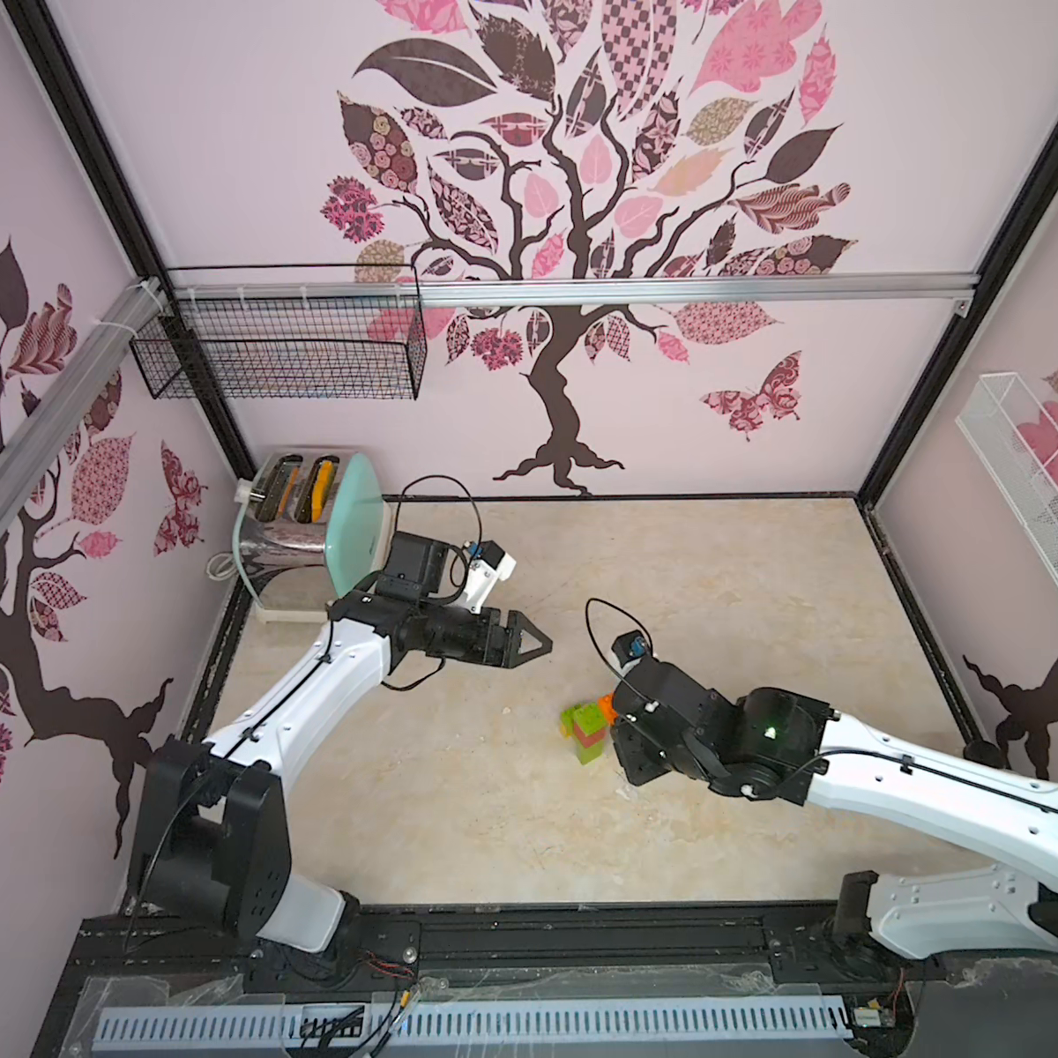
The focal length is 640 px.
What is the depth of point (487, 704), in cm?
96.0
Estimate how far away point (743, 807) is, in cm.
86.3
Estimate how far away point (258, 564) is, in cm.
122.0
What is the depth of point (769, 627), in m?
1.059
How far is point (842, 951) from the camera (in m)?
0.665
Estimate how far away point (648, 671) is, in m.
0.565
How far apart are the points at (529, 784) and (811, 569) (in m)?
0.625
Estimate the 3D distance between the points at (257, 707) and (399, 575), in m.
0.218
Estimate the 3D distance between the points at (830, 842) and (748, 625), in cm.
34.1
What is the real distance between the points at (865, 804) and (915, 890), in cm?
20.8
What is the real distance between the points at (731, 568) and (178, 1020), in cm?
99.0
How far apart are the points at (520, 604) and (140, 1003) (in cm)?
69.8
